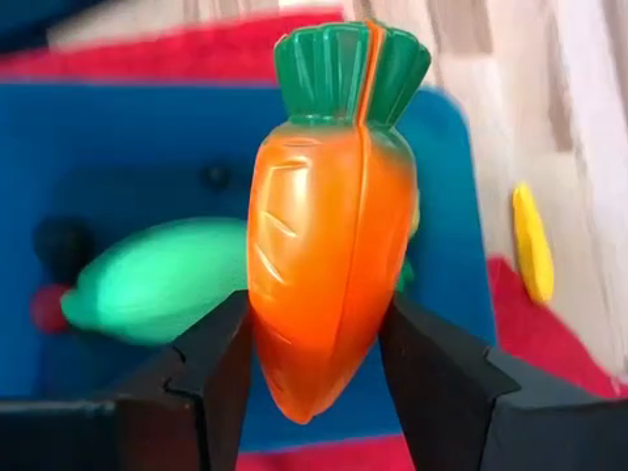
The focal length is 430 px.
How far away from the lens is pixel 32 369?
16.8 cm

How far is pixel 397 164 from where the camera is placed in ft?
0.277

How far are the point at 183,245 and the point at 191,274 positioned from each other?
1.2cm

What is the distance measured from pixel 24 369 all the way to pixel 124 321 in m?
0.055

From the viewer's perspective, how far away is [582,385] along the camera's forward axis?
0.242 metres

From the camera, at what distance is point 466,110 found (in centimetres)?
26.0

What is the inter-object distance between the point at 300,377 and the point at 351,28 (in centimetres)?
7.1

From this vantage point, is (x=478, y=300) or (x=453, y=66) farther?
(x=453, y=66)

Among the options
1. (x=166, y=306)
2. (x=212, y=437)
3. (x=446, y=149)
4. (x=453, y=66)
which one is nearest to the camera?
(x=212, y=437)

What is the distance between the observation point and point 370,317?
0.090 metres

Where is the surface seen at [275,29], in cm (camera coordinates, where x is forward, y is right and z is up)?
(23.2, -2.1, 11.3)

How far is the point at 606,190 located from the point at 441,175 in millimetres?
161

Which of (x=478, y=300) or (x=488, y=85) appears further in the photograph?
(x=488, y=85)

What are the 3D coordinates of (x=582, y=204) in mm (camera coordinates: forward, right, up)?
(272, 165, 19)

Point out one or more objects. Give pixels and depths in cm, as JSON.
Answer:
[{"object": "orange carrot", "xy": [332, 216], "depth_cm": 7.9}]

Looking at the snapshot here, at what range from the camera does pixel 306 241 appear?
81 millimetres

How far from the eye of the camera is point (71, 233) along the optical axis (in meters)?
0.176

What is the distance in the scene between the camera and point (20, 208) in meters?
0.157
